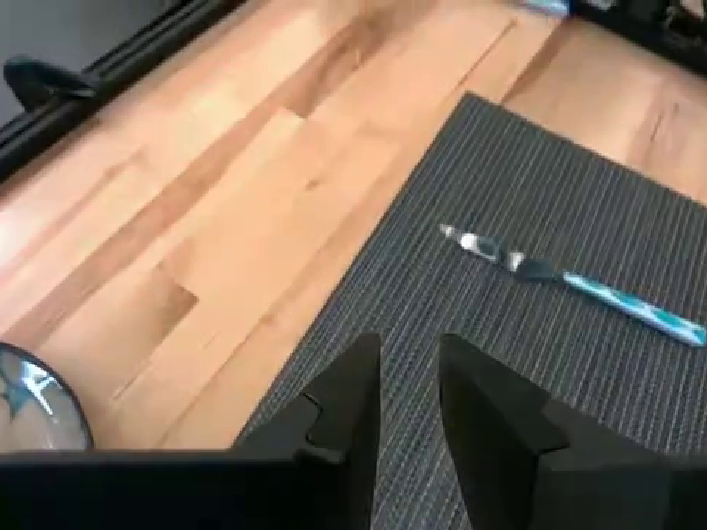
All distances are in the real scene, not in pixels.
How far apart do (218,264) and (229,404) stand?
11.2cm

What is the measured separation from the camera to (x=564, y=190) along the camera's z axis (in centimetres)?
44.7

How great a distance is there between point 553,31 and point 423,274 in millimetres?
368

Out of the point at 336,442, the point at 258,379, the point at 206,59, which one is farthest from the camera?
the point at 206,59

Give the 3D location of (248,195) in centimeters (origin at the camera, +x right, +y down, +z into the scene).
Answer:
(-9.1, -6.1, 41.6)

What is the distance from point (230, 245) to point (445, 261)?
179mm

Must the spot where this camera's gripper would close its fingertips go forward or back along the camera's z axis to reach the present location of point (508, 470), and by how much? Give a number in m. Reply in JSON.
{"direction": "back", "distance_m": 0.044}

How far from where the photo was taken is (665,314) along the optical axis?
0.391 meters

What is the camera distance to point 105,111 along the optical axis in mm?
444

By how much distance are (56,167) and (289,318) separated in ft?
0.801

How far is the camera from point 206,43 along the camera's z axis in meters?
0.492

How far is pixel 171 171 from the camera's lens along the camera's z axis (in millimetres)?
421

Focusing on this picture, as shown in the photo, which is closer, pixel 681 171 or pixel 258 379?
pixel 258 379

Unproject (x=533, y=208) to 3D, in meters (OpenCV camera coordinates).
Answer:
(0.166, -0.052, 0.434)

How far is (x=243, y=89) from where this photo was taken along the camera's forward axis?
47.0 cm

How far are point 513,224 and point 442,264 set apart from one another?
0.264 feet

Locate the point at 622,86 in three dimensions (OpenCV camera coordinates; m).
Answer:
(0.300, -0.200, 0.521)

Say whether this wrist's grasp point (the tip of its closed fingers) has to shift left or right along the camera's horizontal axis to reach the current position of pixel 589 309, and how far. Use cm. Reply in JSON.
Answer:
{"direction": "right", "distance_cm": 18.5}

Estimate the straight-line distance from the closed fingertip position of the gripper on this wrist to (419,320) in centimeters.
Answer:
27.1

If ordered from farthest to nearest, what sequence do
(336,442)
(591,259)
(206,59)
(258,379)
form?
1. (206,59)
2. (591,259)
3. (258,379)
4. (336,442)

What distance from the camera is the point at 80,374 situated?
1.116 feet

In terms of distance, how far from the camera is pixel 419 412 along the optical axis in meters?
0.345

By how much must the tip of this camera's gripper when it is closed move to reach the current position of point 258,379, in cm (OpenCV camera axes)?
(-8.2, 6.3, 23.9)

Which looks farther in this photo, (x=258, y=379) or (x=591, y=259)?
(x=591, y=259)

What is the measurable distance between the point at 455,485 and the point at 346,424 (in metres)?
0.299

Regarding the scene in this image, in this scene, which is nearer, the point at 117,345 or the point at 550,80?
the point at 117,345

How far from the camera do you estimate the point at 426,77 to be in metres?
0.498
